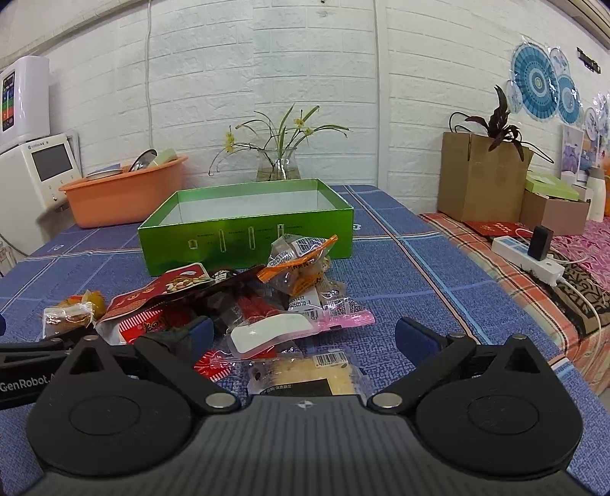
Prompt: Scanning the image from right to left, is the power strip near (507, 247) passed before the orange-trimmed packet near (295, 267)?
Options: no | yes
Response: yes

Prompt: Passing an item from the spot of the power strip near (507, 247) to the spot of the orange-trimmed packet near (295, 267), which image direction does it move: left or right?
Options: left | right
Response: left

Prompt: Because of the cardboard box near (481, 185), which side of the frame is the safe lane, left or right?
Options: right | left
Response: left

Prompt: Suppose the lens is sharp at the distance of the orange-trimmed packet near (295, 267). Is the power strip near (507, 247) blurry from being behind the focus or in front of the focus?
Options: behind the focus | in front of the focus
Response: behind the focus

